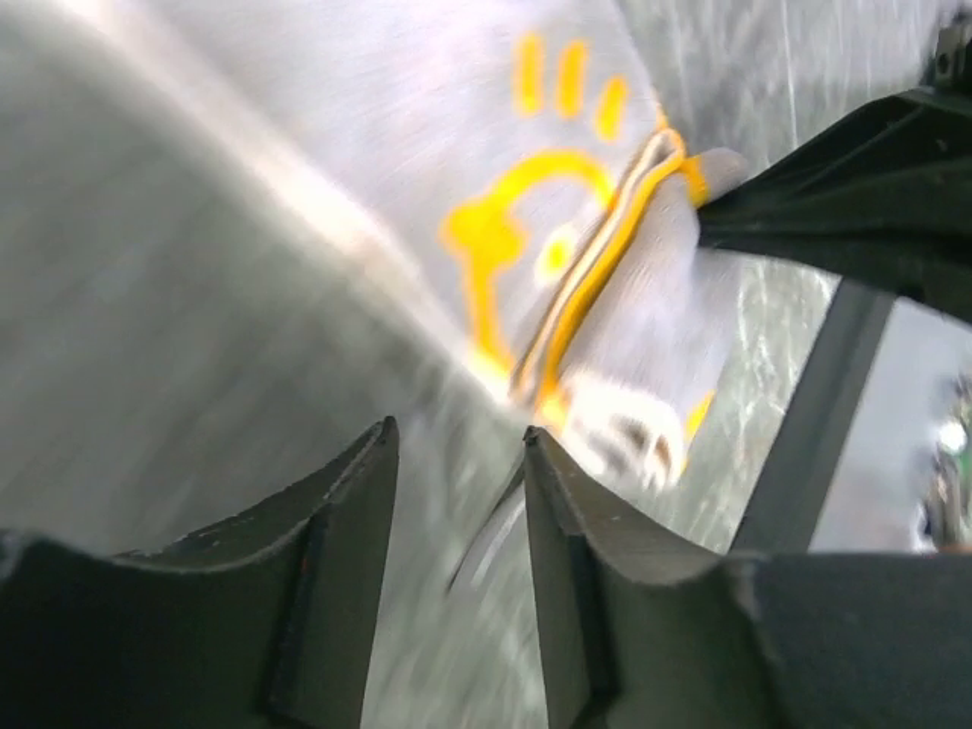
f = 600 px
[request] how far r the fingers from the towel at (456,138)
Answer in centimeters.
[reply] 8.0 centimeters
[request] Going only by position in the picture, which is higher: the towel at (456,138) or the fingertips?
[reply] the towel at (456,138)
